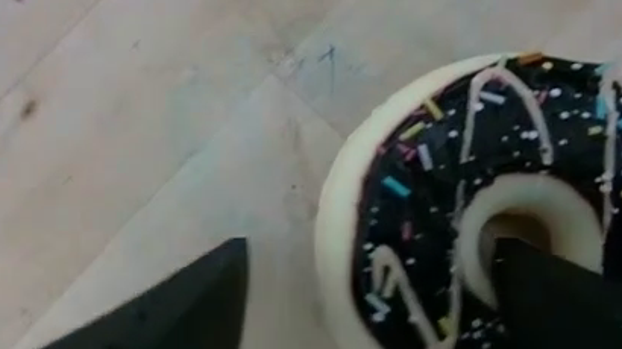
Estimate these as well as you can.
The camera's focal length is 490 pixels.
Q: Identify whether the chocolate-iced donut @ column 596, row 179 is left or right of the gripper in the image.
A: From what I can see, right.
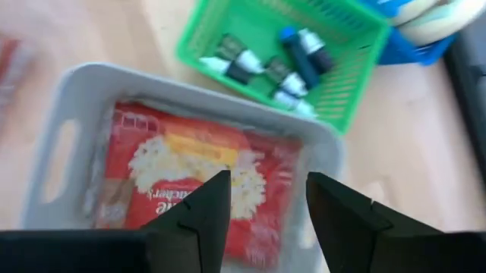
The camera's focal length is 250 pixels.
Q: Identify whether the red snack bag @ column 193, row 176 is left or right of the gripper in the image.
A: From what I can see, left.
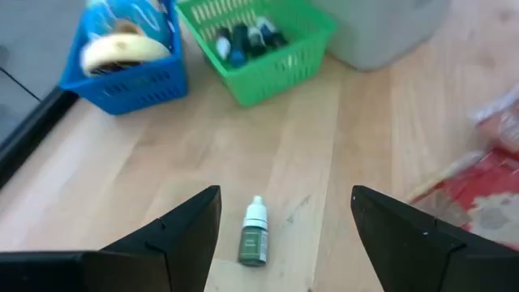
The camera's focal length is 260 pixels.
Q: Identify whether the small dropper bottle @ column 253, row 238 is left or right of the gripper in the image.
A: From what I can see, left.
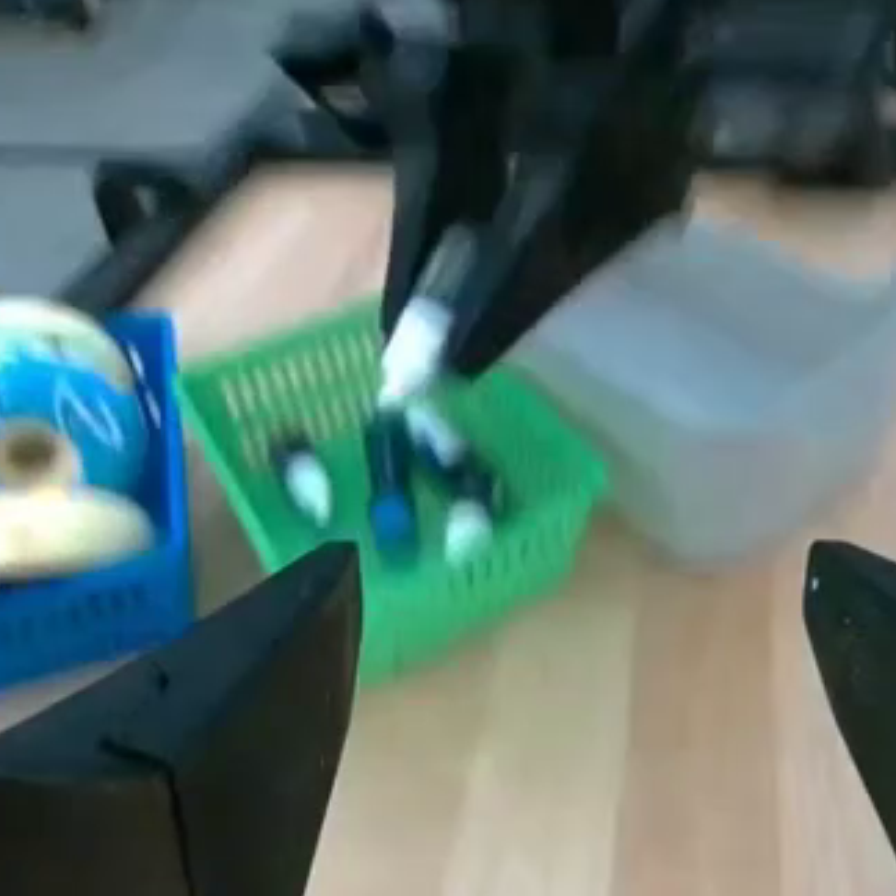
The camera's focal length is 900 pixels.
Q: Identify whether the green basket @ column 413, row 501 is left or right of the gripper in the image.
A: From what I can see, left.
